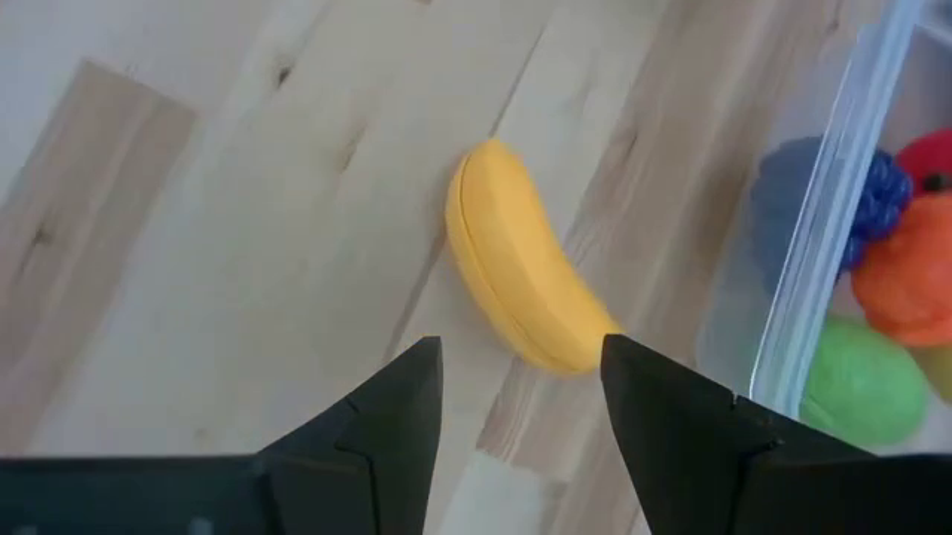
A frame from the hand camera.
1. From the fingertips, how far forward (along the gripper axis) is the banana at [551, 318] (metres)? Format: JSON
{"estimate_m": 0.051}
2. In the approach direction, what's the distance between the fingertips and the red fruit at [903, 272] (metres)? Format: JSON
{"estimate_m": 0.061}
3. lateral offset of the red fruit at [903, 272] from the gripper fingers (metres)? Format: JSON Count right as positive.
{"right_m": 0.138}
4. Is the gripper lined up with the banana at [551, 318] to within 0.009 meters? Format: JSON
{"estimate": false}
